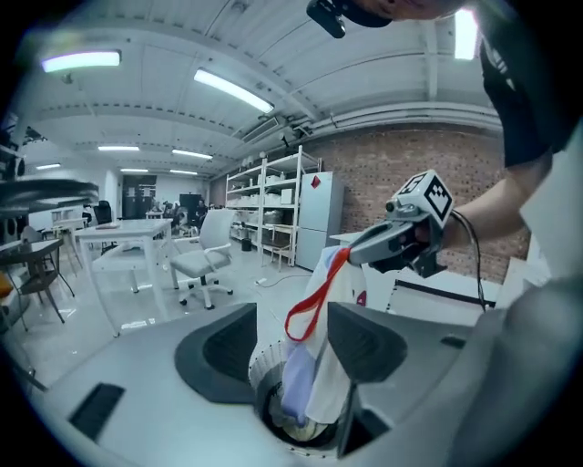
Compared with the surface at 237,187, is the surface at 349,169 closer to the camera?
Yes.
Compared with the surface at 395,162, is the surface at 360,160 closer to the camera?
No.
How far is the surface at 285,252 away from the surface at 395,162?
2.37 metres.
Is it more than 6 metres from the camera to the surface at 285,252?
No.
Depth reading at the surface at 294,275?
2.04 metres.
How far does the surface at 360,200 lie from the point of view of this shot?
2.16 metres.
need distance the surface at 360,200 to the surface at 360,160
0.69 metres.
